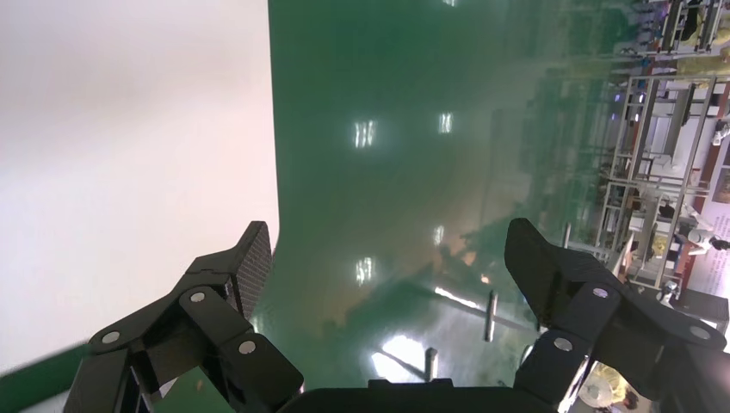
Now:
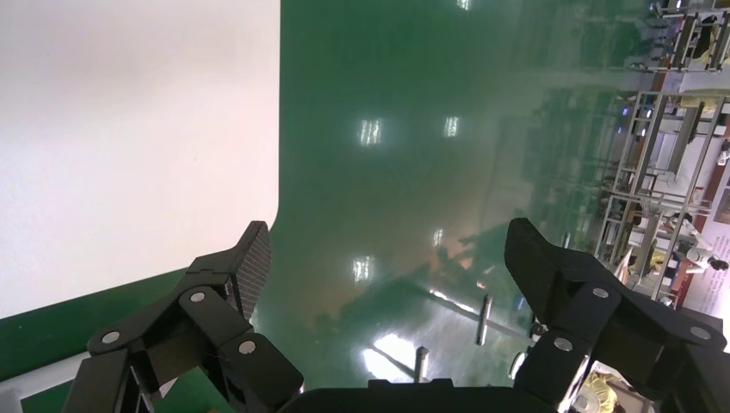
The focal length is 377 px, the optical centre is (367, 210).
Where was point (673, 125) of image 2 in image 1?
[666, 108]
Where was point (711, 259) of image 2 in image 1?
[712, 239]
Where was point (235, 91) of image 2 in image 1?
[224, 101]
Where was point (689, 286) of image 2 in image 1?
[693, 267]
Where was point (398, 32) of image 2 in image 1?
[385, 31]
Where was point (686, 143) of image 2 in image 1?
[680, 125]
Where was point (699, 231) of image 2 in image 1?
[698, 212]
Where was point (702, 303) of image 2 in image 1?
[706, 284]
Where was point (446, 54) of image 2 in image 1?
[435, 51]
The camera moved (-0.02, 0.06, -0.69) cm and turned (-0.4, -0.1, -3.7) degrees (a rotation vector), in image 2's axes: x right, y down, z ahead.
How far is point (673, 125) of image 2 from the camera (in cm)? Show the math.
Match in image 1: (666, 108)
Lens distortion: small
With the camera's turn undone = (666, 108) rotated by (0.4, 0.1, 3.7) degrees = (674, 125)
Shift in x = 674 - 673 = 1 px, too small to triangulate
Estimated depth ≈ 426.6 cm
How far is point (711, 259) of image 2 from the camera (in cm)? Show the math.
Match in image 1: (712, 239)
Lens distortion: small
With the camera's turn undone = (712, 239) rotated by (0.4, 0.1, 3.7) degrees = (710, 259)
Shift in x = 710 - 711 = -1 px, too small to triangulate
Estimated depth ≈ 439.3 cm
